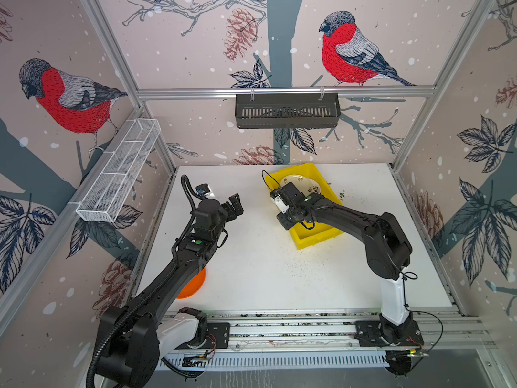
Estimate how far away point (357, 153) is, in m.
1.249
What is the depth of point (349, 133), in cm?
116.0
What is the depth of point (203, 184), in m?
0.719
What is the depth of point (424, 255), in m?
0.931
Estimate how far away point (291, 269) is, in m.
0.890
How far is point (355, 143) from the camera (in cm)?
120.1
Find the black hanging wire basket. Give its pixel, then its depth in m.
(254, 111), 0.969 m
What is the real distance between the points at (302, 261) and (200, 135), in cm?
75.2
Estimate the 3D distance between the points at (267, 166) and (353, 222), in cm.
77.6
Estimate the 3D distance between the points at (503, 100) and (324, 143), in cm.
65.5
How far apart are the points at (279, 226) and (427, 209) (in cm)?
67.8
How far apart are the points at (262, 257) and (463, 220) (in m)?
0.734
